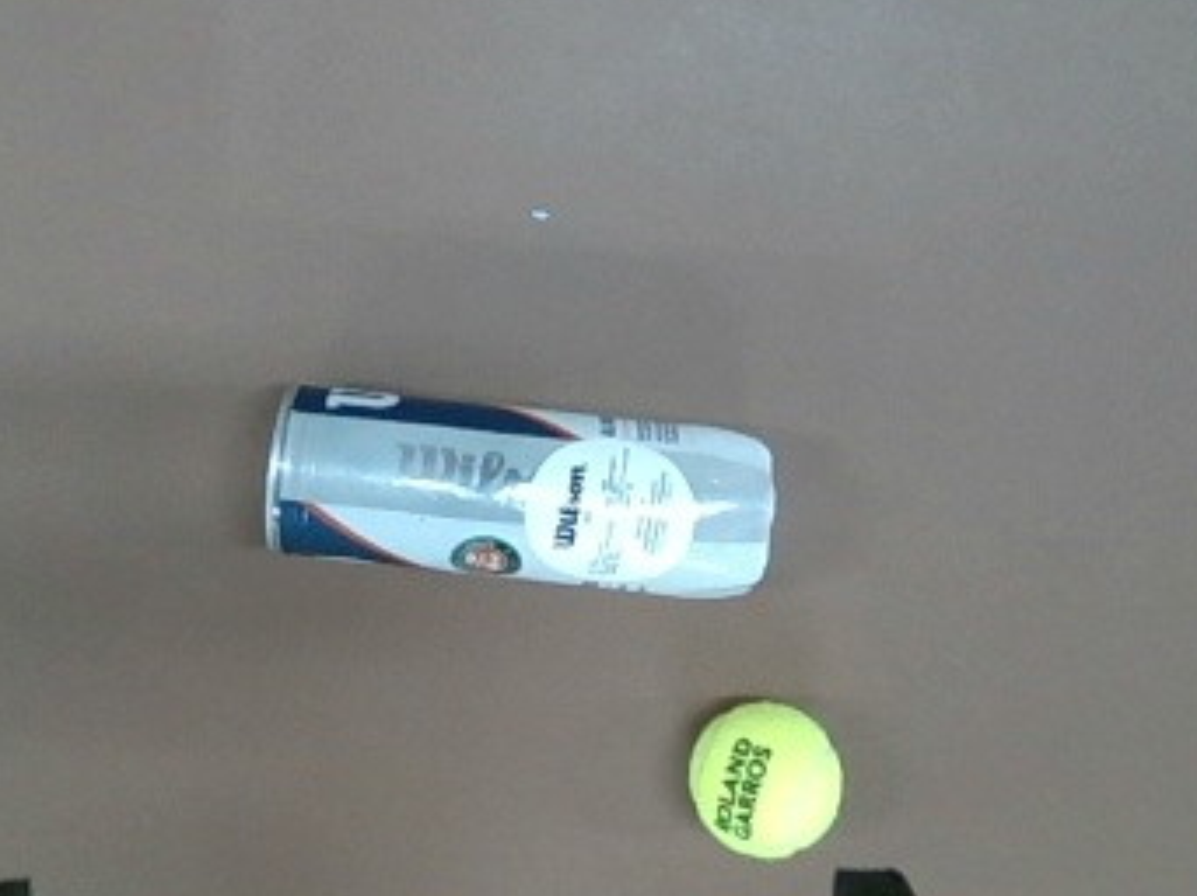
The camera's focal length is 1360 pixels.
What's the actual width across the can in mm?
71 millimeters
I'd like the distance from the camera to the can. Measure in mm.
556 millimeters
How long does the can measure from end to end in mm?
209 millimeters
